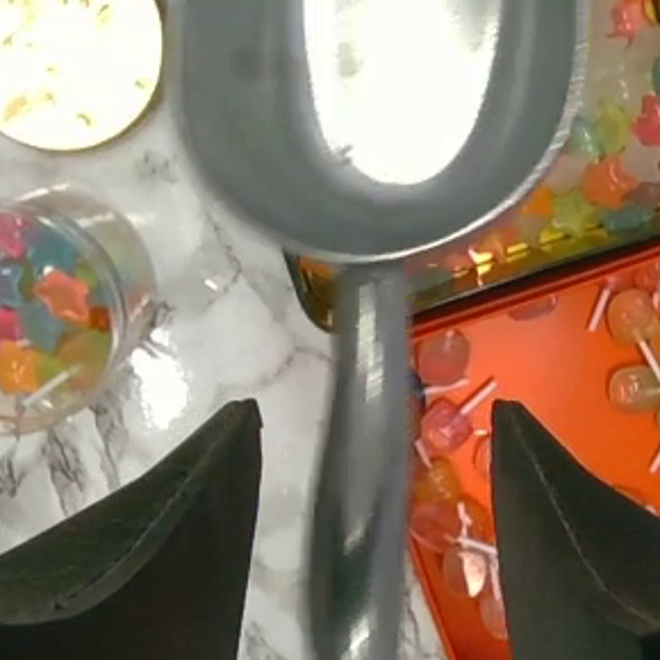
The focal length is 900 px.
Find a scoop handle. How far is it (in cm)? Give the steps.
Pixel: (363, 495)
Endpoints: (314, 503), (407, 509)
Size in the image = √((407 − 314)² + (509 − 503)²) = 93 px
Physical size ≈ 1.7 cm
Depth = focal length × physical size / size in the image = 900 × 1.7 / 93 = 16.5 cm
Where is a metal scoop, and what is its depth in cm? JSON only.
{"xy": [376, 44], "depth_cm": 19.6}
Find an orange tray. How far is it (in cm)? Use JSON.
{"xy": [558, 378], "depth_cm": 39.1}
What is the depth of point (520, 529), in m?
0.111
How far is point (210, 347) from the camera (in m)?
0.378
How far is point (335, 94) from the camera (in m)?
0.198
